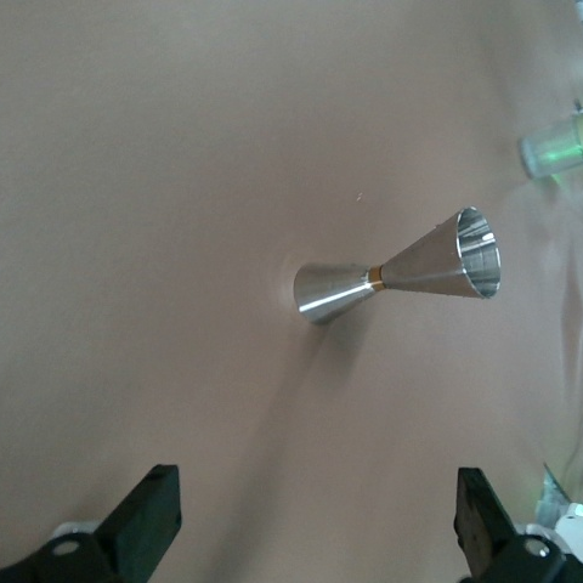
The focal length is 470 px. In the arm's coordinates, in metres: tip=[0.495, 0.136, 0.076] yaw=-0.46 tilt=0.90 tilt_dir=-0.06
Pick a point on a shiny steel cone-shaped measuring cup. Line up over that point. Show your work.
Shiny steel cone-shaped measuring cup: at (456, 260)
Spot straight below the gripper: (192, 458)
Offset right in the image ≈ 0.060 m
Offset up in the image ≈ 0.086 m
Image right, in the arm's axes = (cos(yaw), sin(yaw)) = (cos(-0.46), sin(-0.46)) = (0.896, -0.444)
Image up, in the arm's axes = (-sin(yaw), cos(yaw)) = (0.444, 0.896)
Move = offset right × image right + offset up × image up = 0.060 × (0.896, -0.444) + 0.086 × (0.444, 0.896) = (0.092, 0.050) m
Goal = tip + move = (0.495, 0.136) + (0.092, 0.050) = (0.587, 0.186) m
Length of the move = √(0.092² + 0.050²) = 0.105 m
Lined up before the move (within 0.02 m)? 0.105 ≥ 0.02, so no
